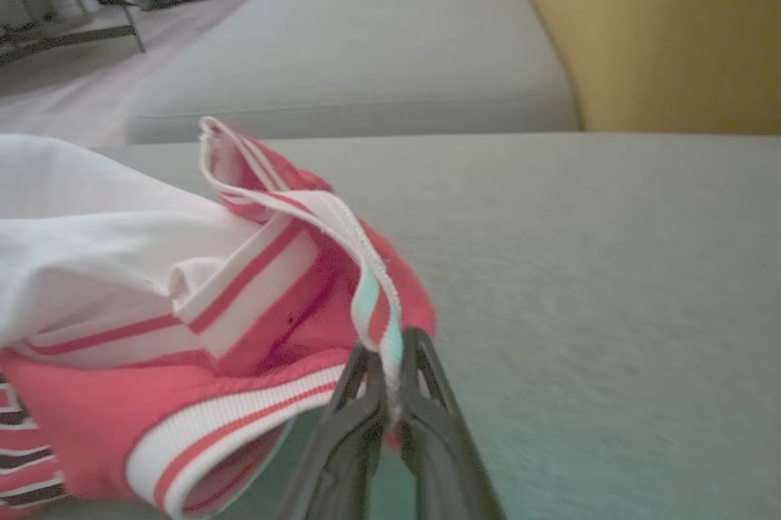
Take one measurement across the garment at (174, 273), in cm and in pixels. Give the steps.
Physical size ≈ 10.9 cm
Edge pixels: (47, 439), (270, 150)
Size in the image = √((270 - 47)² + (439 - 150)²) = 365 px
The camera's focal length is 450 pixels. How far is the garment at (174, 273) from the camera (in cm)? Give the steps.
Depth = focal length × physical size / size in the image = 450 × 10.9 / 365 = 13.4 cm
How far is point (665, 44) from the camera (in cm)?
38.9
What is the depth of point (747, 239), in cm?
21.3
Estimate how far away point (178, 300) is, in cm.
13.5
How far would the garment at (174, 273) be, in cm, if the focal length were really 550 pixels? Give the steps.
Depth = focal length × physical size / size in the image = 550 × 10.9 / 365 = 16.4 cm
